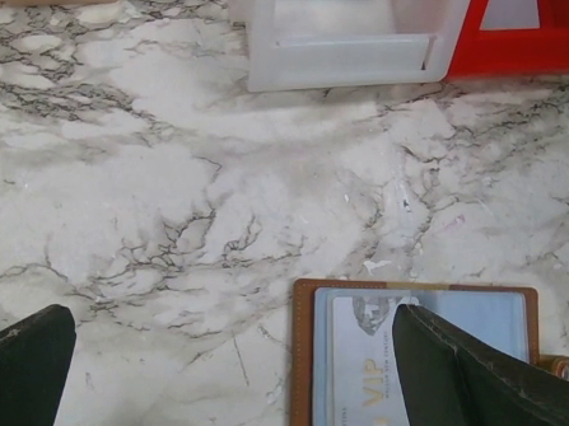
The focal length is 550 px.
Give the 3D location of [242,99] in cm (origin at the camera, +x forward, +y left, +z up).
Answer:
(33.5, 2.6, 6.7)

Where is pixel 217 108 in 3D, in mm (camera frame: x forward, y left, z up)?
(330, 40, 61)

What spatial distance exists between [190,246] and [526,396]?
0.804 feet

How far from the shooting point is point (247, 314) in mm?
314

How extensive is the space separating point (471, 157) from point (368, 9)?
0.381ft

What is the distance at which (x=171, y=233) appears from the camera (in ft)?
1.019

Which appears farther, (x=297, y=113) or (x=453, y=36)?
(x=297, y=113)

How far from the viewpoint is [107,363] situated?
29.0cm

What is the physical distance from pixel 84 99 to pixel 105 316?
0.401 ft

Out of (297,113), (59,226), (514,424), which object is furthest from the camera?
(297,113)

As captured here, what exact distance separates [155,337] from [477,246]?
0.687 ft

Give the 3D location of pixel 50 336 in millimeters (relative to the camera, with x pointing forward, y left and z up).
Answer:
(126, 55, -29)

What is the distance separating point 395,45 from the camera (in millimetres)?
315

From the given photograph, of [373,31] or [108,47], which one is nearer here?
[108,47]

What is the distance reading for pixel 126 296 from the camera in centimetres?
29.9

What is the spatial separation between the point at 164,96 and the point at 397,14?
15.7 centimetres

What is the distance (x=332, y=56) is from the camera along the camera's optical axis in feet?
1.013

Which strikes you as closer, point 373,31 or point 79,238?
point 79,238

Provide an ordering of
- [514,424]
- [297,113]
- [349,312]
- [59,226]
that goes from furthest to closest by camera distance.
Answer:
[297,113] → [349,312] → [59,226] → [514,424]

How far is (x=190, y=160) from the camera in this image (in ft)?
1.052

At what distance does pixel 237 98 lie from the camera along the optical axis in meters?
0.334

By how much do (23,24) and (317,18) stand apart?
0.569 ft

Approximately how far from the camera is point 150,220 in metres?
0.309
